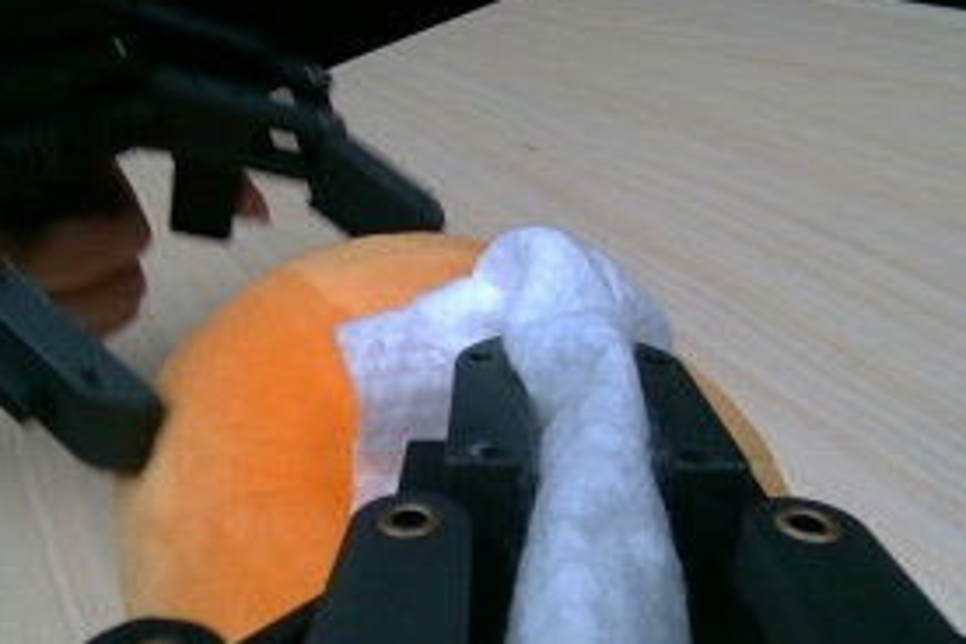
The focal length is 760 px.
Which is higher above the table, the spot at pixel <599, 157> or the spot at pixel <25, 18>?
the spot at pixel <25, 18>
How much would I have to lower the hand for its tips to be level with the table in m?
0.100 m
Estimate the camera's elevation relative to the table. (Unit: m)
0.178 m
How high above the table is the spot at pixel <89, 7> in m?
0.139 m
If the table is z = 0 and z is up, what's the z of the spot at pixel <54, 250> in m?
0.094 m
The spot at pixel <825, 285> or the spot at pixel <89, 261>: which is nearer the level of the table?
the spot at pixel <825, 285>
